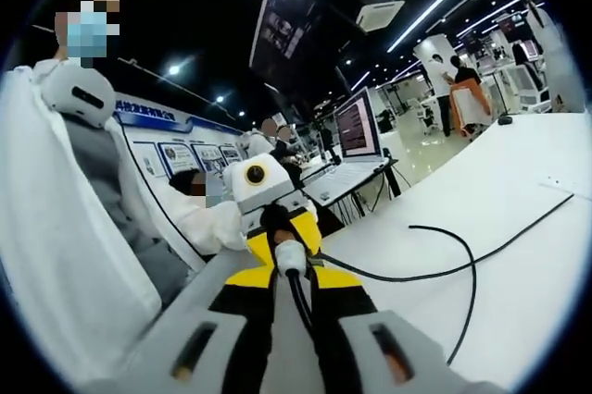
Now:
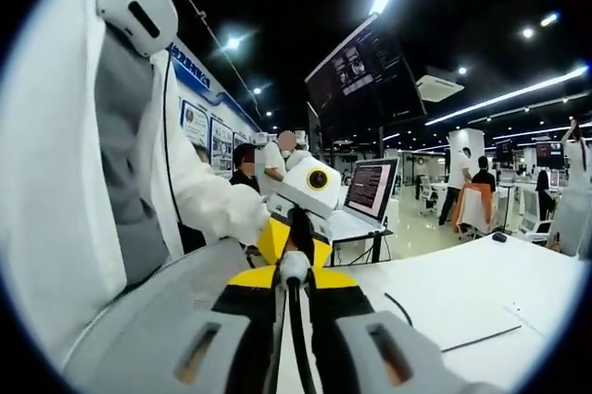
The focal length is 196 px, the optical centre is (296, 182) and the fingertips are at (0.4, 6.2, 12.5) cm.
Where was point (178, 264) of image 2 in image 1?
[198, 278]
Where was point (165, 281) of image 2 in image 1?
[189, 296]
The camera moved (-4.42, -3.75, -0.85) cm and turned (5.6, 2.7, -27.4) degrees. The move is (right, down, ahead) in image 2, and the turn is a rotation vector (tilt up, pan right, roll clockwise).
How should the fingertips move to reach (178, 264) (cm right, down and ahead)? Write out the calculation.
Match in image 1: (198, 278)
Lens distortion: too large to triangulate
Depth by eye ~ 22.4 cm
Right of the camera ~ -16.8 cm
Down from the camera ~ 11.7 cm
From the fingertips = (right, down, depth) - fingertips = (-16.8, 11.7, 22.4) - (0.4, 6.2, 12.5) = (-17.2, 5.5, 9.9) cm
Would the fingertips close on that exact spot? no
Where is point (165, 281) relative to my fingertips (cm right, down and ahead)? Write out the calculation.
Match in image 1: (189, 296)
Lens distortion: too large to triangulate
Depth by eye ~ 18.6 cm
Right of the camera ~ -16.9 cm
Down from the camera ~ 12.9 cm
From the fingertips = (right, down, depth) - fingertips = (-16.9, 12.9, 18.6) - (0.4, 6.2, 12.5) = (-17.3, 6.7, 6.1) cm
Would the fingertips close on that exact spot? no
